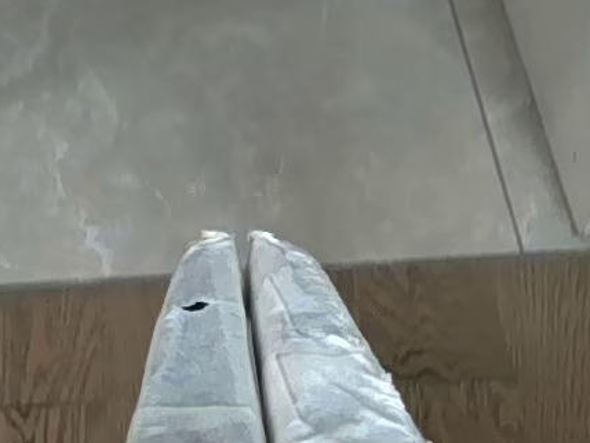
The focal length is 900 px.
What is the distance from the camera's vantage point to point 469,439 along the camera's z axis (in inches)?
33.33

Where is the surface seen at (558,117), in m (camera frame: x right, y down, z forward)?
(0.271, -0.105, 1.015)

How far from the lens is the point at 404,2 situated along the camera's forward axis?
3.799 ft

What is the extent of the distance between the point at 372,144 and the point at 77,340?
39.3 cm

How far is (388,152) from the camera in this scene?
1023 millimetres

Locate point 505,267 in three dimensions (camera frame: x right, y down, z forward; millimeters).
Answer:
(208, 49, 956)

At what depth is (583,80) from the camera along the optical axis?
963 mm

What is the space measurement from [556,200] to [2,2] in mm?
687

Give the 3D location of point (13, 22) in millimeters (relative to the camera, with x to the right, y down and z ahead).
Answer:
(-344, -241, 1084)

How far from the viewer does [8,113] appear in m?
1.005

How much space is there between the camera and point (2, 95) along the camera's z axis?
40.12 inches

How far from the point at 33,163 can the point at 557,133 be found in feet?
1.851

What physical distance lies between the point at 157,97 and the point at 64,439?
1.375 feet

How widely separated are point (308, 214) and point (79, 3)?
407mm

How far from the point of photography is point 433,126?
105.1 cm

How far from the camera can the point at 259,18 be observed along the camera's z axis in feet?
3.677

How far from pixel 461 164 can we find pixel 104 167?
38.8cm

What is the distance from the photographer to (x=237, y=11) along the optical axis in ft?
3.688
